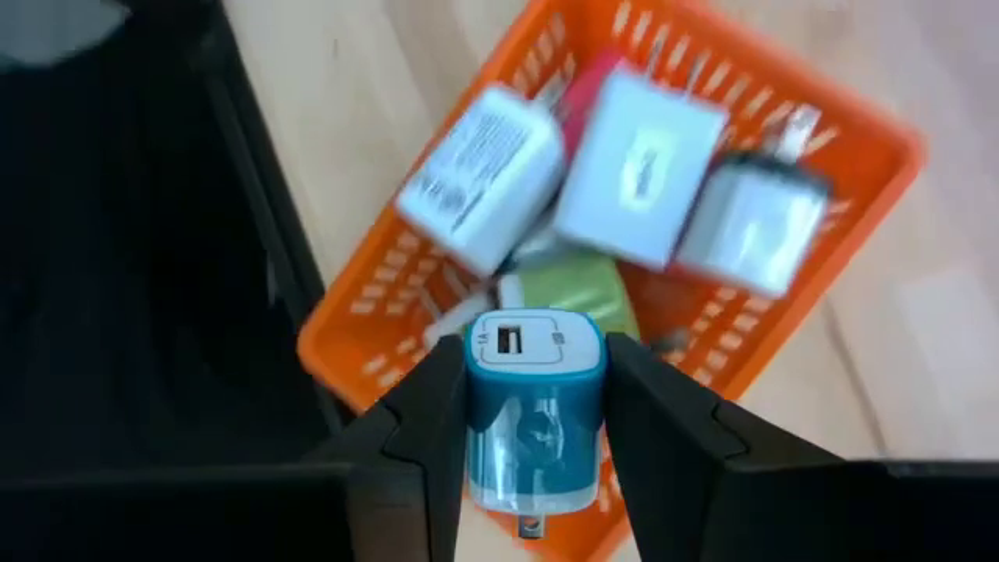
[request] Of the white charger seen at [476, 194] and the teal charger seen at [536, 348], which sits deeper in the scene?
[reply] Looks like the white charger.
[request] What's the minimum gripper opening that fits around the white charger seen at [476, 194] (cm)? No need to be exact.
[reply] My estimate is 5 cm.
